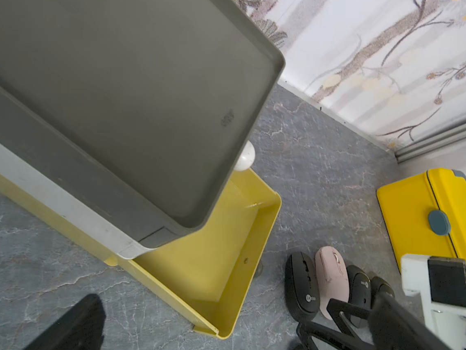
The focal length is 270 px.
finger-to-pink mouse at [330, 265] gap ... 436 mm.
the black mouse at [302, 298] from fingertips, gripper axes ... Right by 106 mm, down by 286 mm, forward by 217 mm.
